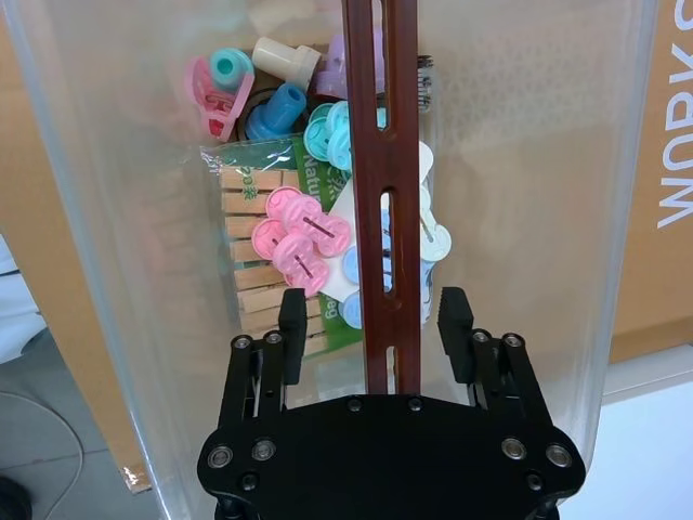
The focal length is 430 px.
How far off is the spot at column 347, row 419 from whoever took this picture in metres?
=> 0.118 m.
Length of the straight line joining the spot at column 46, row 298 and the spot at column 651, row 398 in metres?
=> 0.488 m.
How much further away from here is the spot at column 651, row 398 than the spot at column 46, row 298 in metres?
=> 0.069 m.
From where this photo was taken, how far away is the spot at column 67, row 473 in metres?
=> 0.917 m.
